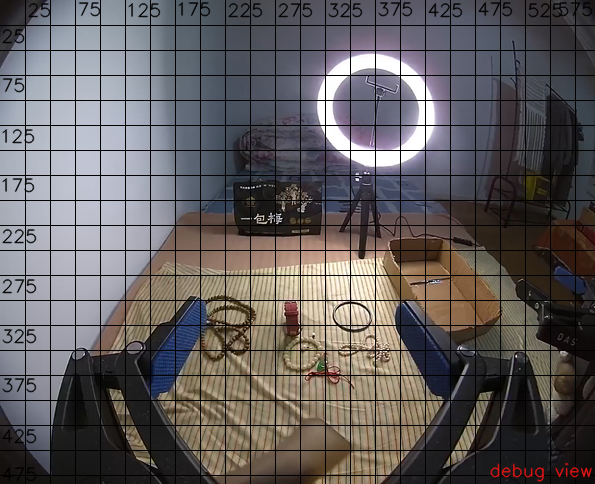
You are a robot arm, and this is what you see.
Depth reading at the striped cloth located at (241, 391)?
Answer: 258 millimetres.
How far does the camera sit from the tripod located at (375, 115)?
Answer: Estimated at 424 millimetres.
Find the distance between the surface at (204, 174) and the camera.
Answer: Its depth is about 850 millimetres.
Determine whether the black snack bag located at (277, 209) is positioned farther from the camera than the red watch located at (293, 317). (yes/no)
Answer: Yes.
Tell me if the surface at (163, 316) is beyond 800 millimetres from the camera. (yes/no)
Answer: No.
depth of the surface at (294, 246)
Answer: It's about 581 millimetres away.
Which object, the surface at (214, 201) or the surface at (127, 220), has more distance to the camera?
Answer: The surface at (214, 201) sits farther back.
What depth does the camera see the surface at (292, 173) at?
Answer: That's 1208 millimetres.
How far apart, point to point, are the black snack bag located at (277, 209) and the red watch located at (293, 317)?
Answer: approx 334 millimetres
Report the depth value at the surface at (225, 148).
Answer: Depth: 1067 millimetres.
